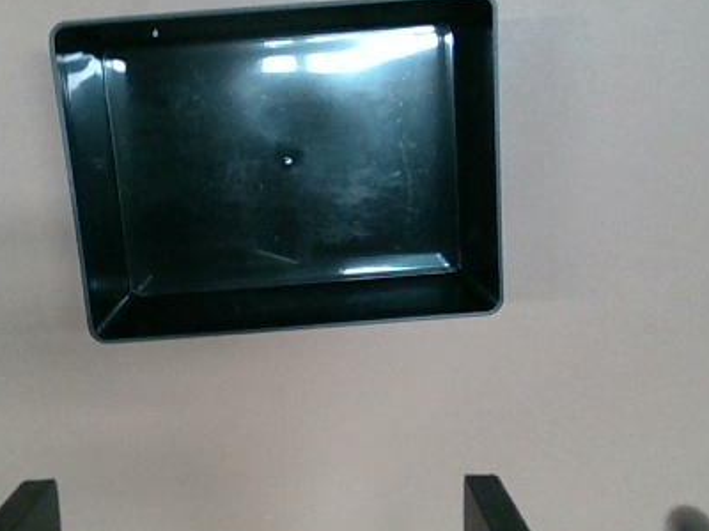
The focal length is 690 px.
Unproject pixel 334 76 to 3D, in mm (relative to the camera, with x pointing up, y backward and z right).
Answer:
(163, -587, -18)

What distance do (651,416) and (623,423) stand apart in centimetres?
2.8

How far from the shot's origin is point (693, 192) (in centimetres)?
63.4

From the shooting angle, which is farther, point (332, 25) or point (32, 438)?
point (32, 438)

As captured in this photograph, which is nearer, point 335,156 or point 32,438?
point 335,156

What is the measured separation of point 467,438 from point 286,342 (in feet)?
0.650

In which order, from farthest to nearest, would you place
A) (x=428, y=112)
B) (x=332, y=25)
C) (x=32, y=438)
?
(x=32, y=438)
(x=428, y=112)
(x=332, y=25)

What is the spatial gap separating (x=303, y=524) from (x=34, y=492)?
0.583m

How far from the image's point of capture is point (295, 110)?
1.940 feet

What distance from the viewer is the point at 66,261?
2.001 feet

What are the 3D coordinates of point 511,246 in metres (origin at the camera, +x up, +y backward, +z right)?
(0.017, -0.635, 0.142)

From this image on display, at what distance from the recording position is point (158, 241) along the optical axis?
1.992 ft

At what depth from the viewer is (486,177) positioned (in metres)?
0.566

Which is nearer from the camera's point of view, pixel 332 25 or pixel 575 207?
pixel 332 25

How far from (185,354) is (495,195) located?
31.6 cm

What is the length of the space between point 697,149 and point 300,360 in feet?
1.329

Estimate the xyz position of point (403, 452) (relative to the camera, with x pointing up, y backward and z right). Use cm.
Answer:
(-18.0, -67.3, 4.6)

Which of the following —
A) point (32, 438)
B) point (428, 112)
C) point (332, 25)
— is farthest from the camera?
point (32, 438)

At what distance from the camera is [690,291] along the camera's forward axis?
2.148 feet

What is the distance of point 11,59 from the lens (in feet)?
1.856

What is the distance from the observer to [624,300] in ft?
2.142

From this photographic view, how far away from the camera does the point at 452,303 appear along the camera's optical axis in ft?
1.874

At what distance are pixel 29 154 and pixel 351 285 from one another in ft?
1.015
